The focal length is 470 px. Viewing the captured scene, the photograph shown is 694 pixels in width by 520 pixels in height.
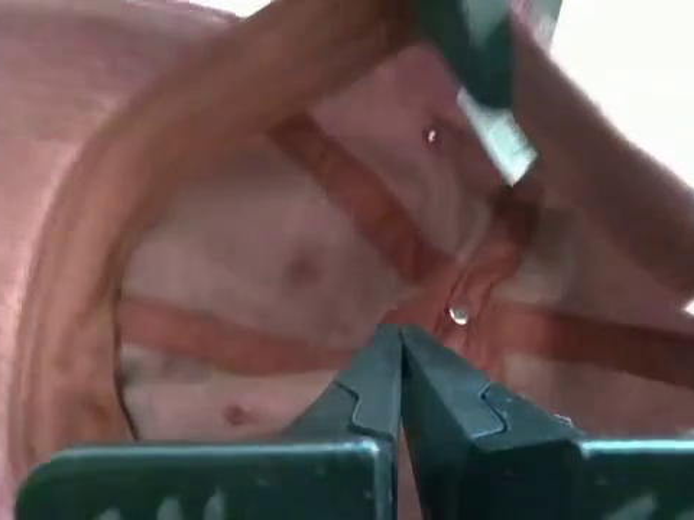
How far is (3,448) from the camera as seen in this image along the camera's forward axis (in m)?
0.141

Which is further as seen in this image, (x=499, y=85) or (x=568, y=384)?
(x=568, y=384)

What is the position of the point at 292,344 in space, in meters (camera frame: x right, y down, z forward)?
(-0.018, 0.028, 0.155)

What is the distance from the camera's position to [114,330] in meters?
0.152

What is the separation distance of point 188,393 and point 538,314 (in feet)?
0.388

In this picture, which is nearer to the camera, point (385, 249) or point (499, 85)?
point (499, 85)

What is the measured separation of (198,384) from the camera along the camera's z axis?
151mm

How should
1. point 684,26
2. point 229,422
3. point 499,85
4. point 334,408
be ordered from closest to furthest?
point 334,408, point 499,85, point 229,422, point 684,26

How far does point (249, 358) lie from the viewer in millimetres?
154

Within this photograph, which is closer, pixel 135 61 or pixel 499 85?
pixel 499 85

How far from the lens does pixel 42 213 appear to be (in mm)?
155

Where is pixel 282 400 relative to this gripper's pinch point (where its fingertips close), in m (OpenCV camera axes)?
(-0.034, 0.026, 0.042)

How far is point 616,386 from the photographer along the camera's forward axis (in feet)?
0.499

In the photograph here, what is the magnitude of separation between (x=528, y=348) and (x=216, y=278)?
0.352 feet

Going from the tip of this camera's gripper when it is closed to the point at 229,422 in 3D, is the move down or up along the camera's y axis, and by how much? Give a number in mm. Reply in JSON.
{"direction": "down", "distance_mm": 32}

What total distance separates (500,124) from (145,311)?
122 mm

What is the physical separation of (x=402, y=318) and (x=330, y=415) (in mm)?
95

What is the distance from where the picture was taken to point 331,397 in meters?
0.069

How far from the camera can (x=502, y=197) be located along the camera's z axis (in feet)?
0.534

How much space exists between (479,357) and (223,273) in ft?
0.294

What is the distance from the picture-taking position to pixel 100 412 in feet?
0.478

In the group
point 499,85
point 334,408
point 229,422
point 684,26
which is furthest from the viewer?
point 684,26

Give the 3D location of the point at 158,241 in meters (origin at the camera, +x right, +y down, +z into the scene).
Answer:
(-0.063, -0.006, 0.159)

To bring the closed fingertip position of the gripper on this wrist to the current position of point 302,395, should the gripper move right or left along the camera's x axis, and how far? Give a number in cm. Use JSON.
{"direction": "left", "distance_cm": 2.8}

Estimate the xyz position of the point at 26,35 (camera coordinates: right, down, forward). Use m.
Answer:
(-0.112, -0.078, 0.165)

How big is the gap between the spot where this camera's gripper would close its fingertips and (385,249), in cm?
5.7

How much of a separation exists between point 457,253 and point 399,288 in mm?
23
